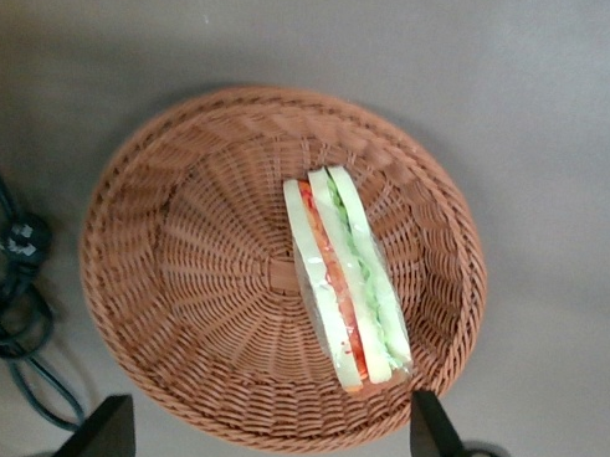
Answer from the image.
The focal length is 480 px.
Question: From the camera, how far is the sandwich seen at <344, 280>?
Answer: Close to 29.6 centimetres.

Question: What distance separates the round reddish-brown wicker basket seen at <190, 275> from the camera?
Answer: The camera is 40.3 centimetres from the round reddish-brown wicker basket seen at <190, 275>.

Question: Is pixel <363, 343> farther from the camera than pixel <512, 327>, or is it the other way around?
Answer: Looks like pixel <512, 327>.

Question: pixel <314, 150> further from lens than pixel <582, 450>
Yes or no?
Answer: no

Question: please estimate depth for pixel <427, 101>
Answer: Looks like 33.6 centimetres.

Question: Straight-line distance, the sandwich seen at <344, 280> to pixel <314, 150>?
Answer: About 10.4 centimetres apart.

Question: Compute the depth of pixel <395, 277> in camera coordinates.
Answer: 37.0 centimetres, roughly.

